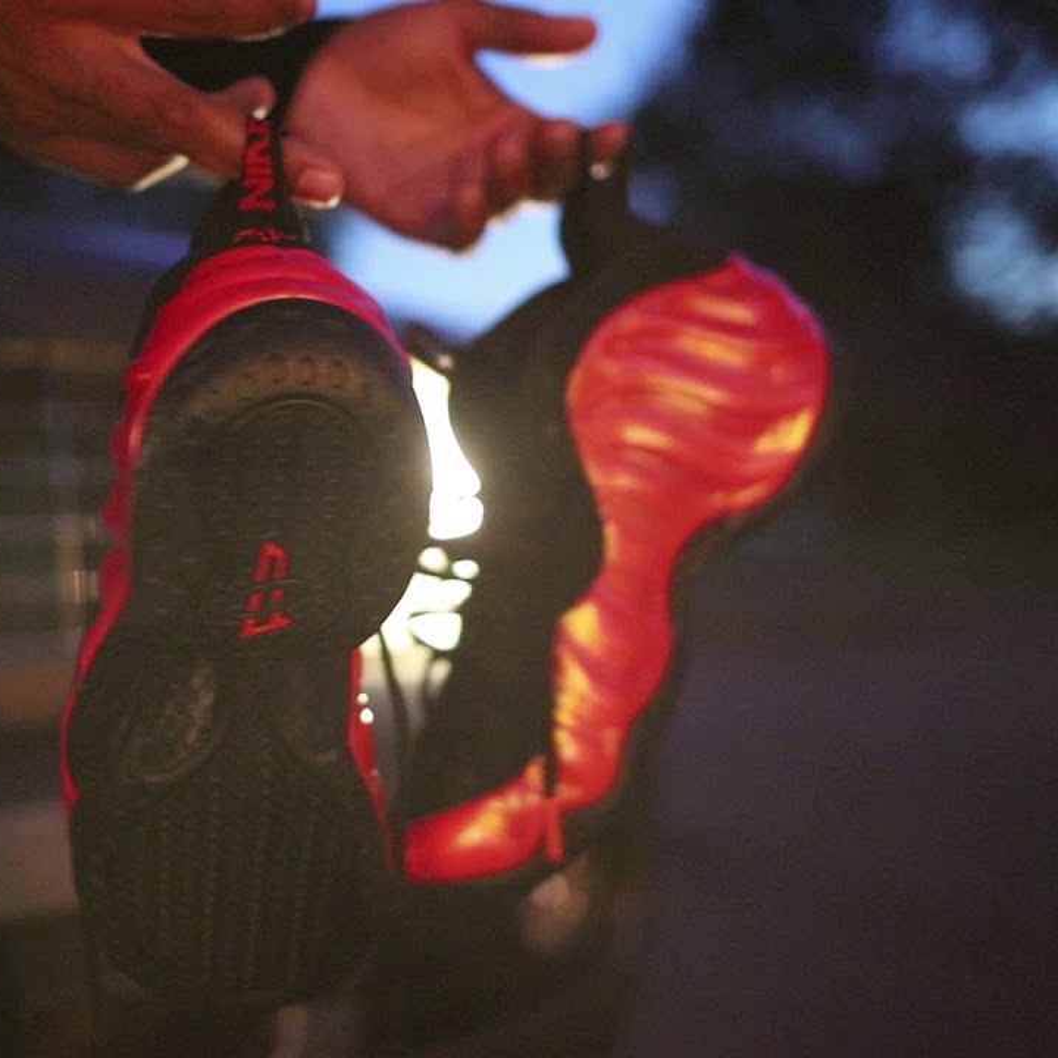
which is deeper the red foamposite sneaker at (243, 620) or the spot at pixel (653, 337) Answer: the spot at pixel (653, 337)
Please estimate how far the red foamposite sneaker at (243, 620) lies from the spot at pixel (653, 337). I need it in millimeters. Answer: 264 millimeters
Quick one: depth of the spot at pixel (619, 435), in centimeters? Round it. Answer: 81 centimeters
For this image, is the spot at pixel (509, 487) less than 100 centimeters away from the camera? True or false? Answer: true
